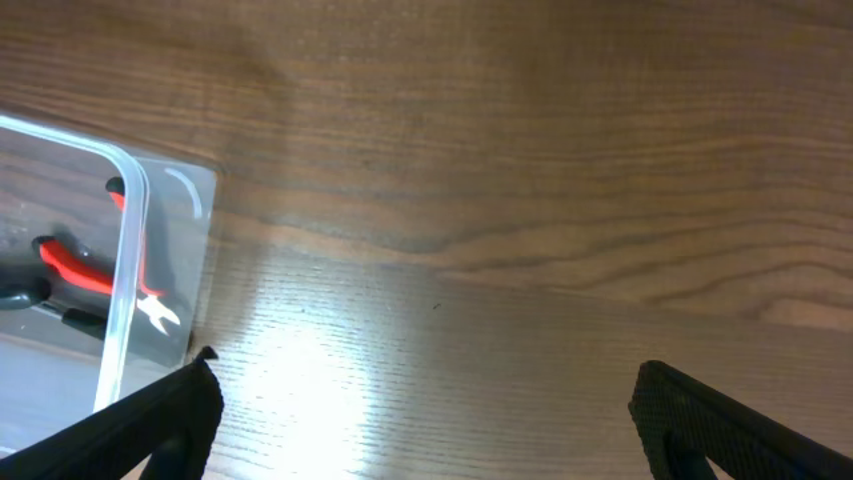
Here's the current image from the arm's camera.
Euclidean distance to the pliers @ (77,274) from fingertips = 311 mm
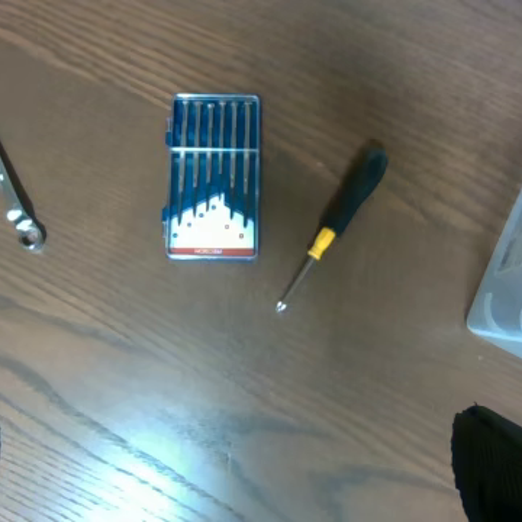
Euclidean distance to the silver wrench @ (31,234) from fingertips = 319 mm
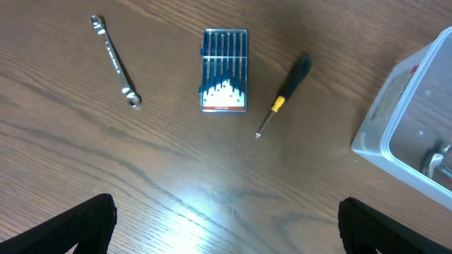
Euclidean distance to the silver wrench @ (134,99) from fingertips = 314 mm
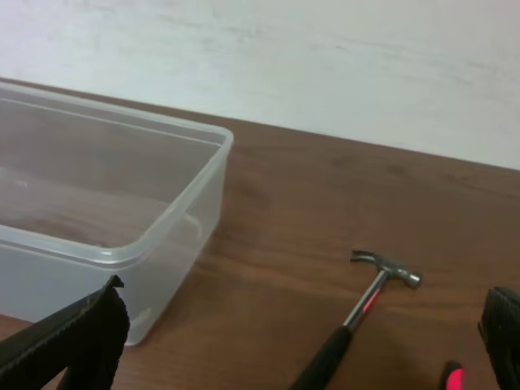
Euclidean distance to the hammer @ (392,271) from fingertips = 276 mm
